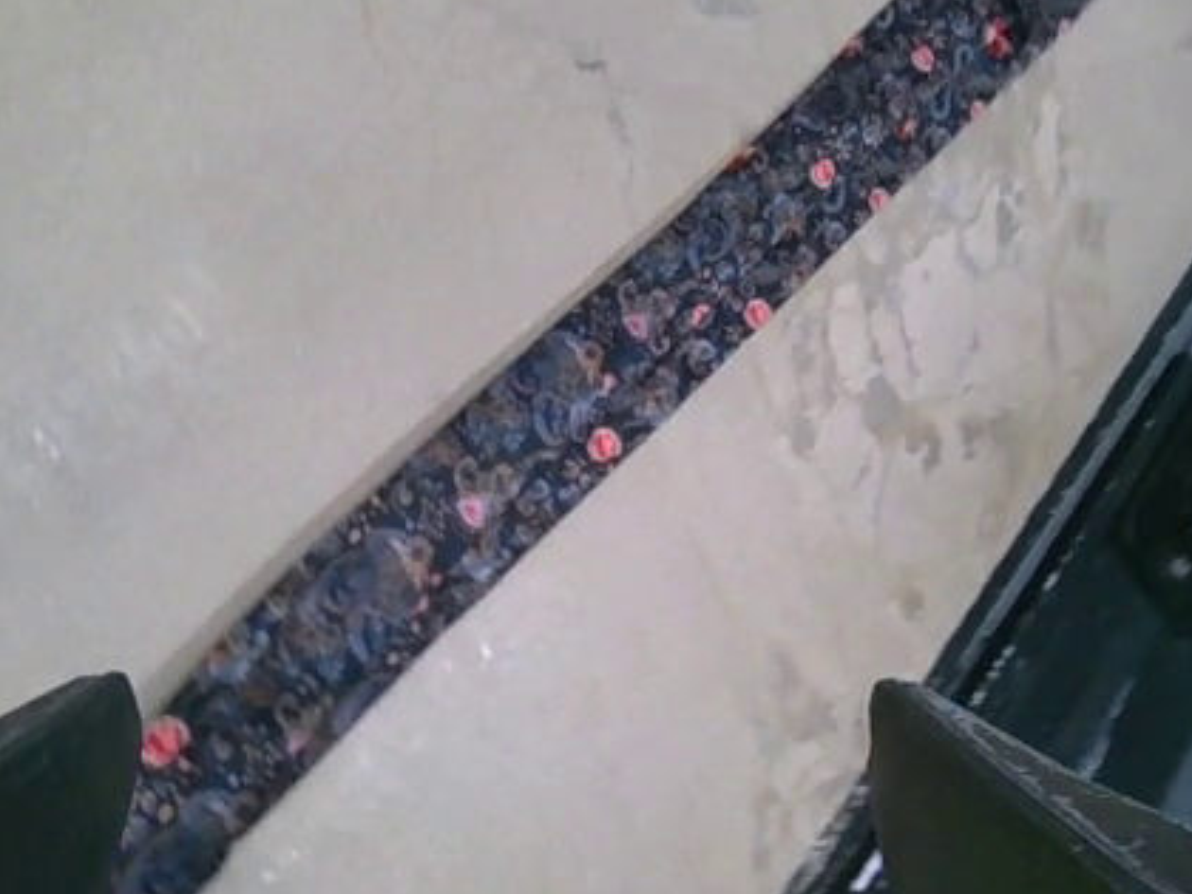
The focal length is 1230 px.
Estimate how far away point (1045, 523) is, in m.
0.523
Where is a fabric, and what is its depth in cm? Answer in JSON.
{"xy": [421, 549], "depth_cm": 34.8}
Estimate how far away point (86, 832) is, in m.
0.131
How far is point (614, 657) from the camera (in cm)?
39.0
